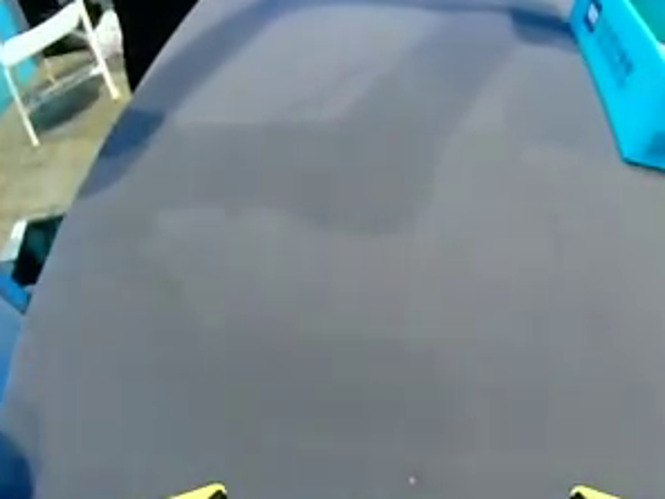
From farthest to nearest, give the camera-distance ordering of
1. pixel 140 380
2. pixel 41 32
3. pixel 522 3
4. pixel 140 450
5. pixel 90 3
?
1. pixel 90 3
2. pixel 41 32
3. pixel 522 3
4. pixel 140 380
5. pixel 140 450

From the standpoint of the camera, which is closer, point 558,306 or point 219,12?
point 558,306

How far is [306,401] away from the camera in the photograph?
0.36 metres

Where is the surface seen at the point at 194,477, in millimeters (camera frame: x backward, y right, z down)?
(-327, -113, 171)

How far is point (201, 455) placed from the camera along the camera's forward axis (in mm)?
337

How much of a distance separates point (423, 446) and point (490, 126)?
0.37 meters

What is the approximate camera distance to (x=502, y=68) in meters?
0.59

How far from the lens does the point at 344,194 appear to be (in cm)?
47.1

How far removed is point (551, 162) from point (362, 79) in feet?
0.84

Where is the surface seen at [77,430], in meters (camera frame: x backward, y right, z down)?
(-0.354, -0.232, 0.147)

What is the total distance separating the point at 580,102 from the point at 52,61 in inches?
111.99

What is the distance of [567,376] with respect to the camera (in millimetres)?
347

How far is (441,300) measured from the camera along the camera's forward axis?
396 mm

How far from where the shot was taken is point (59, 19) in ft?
5.53

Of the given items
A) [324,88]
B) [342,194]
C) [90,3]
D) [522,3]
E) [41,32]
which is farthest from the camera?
[90,3]

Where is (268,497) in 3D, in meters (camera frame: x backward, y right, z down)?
(-0.315, -0.053, 0.181)

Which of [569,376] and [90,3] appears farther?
[90,3]

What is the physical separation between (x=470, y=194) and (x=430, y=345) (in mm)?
171

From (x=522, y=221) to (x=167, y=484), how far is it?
0.40 m

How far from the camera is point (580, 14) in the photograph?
0.61m

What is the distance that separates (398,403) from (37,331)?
0.37m

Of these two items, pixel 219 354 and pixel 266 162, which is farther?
pixel 266 162

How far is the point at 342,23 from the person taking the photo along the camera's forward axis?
671 millimetres
